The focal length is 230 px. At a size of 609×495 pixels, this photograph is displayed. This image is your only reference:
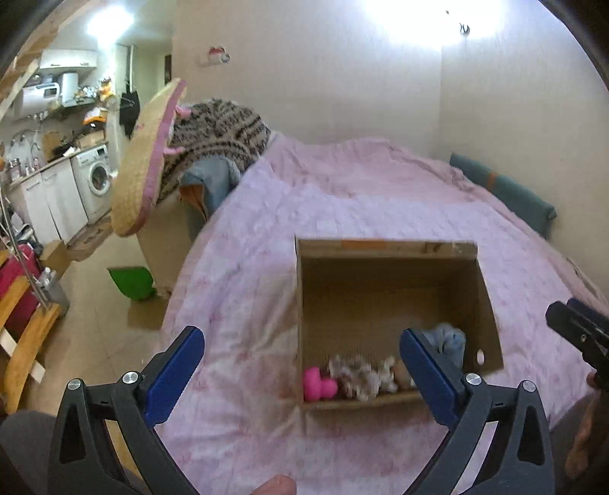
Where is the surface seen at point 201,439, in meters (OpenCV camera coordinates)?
(-0.127, 0.227, 0.210)

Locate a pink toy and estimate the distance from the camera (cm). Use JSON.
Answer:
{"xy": [318, 385], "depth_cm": 26.5}

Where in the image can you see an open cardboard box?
(389, 249)

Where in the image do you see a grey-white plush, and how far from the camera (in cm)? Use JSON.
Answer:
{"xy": [357, 375], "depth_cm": 27.5}

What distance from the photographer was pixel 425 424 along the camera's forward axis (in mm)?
234

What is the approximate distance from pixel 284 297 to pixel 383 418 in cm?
27.5

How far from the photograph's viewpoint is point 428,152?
1.646 meters

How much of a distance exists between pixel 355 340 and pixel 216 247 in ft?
1.074

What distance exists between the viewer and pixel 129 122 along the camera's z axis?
6.022 ft

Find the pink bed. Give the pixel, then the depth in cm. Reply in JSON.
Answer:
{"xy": [341, 197], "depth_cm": 94.1}

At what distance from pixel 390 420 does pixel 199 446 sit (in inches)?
9.99

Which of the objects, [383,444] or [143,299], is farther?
[143,299]

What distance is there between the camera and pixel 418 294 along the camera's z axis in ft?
1.240

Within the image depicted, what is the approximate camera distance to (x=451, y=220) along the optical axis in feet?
2.580

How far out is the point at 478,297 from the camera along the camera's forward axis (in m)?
0.288

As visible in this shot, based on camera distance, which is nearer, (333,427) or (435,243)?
(333,427)

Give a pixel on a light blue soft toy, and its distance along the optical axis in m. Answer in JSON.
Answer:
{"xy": [450, 339], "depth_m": 0.274}

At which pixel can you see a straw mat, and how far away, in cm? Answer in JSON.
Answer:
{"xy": [141, 163], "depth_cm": 58.6}

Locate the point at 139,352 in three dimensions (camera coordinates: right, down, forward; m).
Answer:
(-0.730, 0.420, 0.808)

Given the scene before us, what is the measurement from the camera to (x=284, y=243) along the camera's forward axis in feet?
1.908

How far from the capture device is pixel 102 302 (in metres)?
1.000

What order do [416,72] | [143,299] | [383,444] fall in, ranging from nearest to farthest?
[383,444]
[143,299]
[416,72]

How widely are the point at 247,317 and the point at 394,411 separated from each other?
0.925ft
